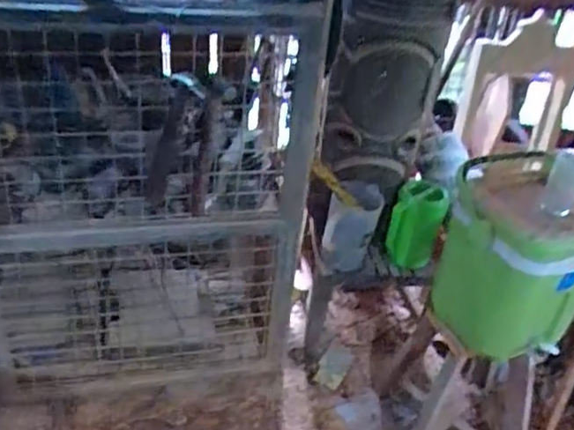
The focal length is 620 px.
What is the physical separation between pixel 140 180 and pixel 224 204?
0.205 metres

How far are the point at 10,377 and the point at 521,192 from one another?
134.2cm

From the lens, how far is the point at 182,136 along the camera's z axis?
1.412 meters

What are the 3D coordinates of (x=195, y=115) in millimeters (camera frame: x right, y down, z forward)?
(-246, -266, 1664)

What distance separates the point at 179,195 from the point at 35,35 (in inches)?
18.32

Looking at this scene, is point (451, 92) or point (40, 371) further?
point (451, 92)

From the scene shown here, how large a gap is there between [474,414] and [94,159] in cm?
123.6

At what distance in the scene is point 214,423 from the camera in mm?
1700

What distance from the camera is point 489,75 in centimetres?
199.4

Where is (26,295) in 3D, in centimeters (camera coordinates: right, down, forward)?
(-67.7, 20.9, 160.1)

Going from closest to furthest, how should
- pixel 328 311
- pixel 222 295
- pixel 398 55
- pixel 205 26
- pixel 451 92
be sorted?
pixel 205 26 < pixel 398 55 < pixel 222 295 < pixel 328 311 < pixel 451 92

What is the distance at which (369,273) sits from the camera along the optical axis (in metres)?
1.679

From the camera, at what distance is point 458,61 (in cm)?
221.3

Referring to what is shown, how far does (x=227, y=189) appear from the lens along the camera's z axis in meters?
1.458

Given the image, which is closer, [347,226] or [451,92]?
[347,226]

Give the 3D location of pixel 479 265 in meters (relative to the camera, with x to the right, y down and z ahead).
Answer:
(0.412, 0.109, 1.343)

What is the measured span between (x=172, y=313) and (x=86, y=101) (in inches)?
27.28

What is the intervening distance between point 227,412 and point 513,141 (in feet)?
4.255

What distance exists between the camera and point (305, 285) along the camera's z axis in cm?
205.5

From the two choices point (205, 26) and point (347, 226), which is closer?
point (205, 26)

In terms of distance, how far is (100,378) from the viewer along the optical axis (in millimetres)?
1665

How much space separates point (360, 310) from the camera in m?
2.123

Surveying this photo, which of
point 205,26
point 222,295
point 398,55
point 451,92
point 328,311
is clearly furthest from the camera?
point 451,92
